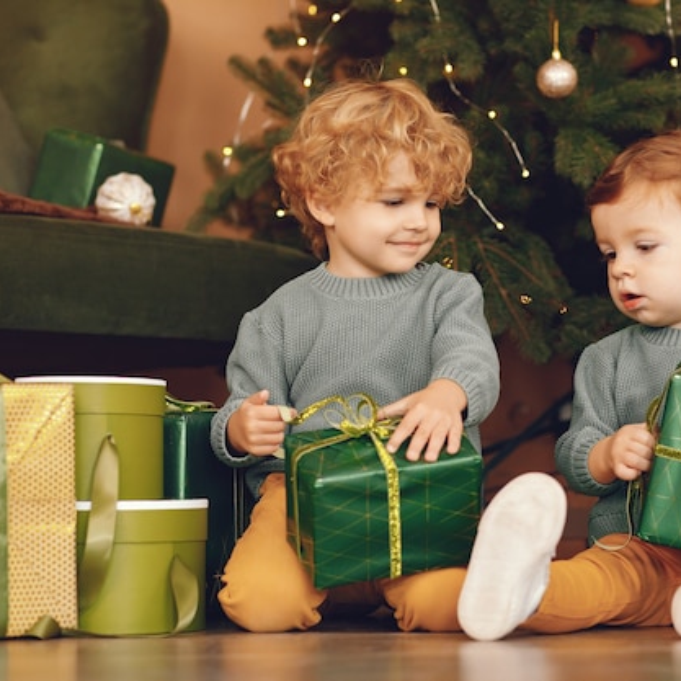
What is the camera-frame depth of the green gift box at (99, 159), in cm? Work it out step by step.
Edge pixels: (37, 160), (169, 193)
Real size across the line of sight ≈ 25.5 cm
Apparent size = sqrt((169 - 37)^2 + (193 - 160)^2) = 136 px
Focal length ≈ 1340 px
Distance = focal length * real size / apparent size = 1340 * 25.5 / 136 = 251.2 cm
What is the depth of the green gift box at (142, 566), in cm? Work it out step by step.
Edge pixels: (142, 500), (142, 635)
Real size across the line of sight ≈ 15.5 cm
Apparent size = 635 - 500 = 135 px
Distance = focal length * real size / apparent size = 1340 * 15.5 / 135 = 153.9 cm
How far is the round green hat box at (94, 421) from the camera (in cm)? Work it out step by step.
Edge pixels: (16, 380), (164, 381)
Real size across the line of sight ≈ 17.4 cm
Apparent size = sqrt((164 - 16)^2 + (381 - 380)^2) = 148 px
Distance = focal length * real size / apparent size = 1340 * 17.4 / 148 = 157.5 cm
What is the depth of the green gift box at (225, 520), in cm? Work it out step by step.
Edge pixels: (167, 396), (212, 617)
Real size across the line of sight ≈ 29.8 cm
Apparent size = sqrt((212 - 167)^2 + (617 - 396)^2) = 226 px
Distance = focal length * real size / apparent size = 1340 * 29.8 / 226 = 176.7 cm
